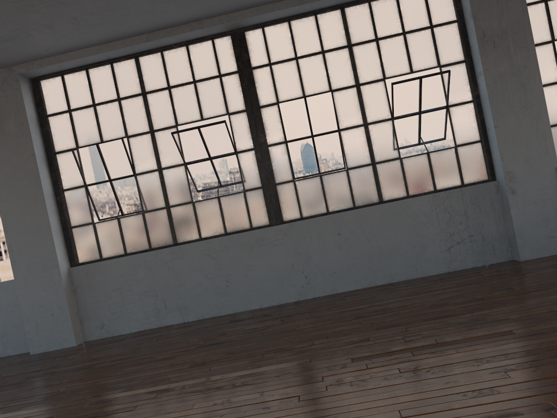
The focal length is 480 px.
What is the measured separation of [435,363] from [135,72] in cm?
462

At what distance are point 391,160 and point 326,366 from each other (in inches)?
118

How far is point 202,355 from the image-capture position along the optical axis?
3981mm

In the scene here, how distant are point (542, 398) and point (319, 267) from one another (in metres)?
3.44

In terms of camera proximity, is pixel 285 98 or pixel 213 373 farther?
pixel 285 98

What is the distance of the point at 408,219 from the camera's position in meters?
5.37

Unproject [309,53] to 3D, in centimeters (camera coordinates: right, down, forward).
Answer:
(35, -191, 547)

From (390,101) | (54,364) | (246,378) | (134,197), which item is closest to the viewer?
(246,378)

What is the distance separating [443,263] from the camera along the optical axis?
5355 millimetres

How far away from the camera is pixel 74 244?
5.74 m

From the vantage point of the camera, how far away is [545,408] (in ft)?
6.59

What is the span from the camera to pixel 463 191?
5.31 meters

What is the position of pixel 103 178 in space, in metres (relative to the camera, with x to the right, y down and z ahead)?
(-2.06, -0.51, 5.68)

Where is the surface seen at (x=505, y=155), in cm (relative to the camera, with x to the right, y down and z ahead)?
(240, -71, 509)

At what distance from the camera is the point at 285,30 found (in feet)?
18.0

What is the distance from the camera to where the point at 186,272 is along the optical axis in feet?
18.3

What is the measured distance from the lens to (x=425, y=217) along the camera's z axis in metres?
5.35

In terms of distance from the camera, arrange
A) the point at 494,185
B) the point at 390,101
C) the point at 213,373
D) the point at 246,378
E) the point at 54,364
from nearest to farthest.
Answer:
the point at 246,378 < the point at 213,373 < the point at 54,364 < the point at 494,185 < the point at 390,101

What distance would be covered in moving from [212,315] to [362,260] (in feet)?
6.01

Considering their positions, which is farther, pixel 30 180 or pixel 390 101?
pixel 390 101

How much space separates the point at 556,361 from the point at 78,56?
5.35 m

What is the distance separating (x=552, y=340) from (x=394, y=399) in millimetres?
1058

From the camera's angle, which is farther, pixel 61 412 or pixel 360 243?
pixel 360 243
